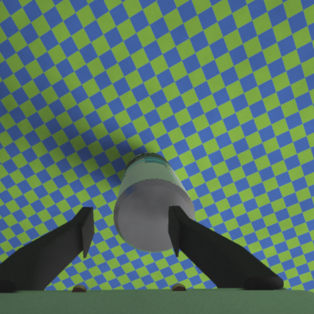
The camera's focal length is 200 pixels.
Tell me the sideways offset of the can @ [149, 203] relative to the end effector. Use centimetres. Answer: 1.4 cm to the right to line up with the can @ [149, 203].
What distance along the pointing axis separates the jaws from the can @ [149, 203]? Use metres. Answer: Close to 0.010 m.
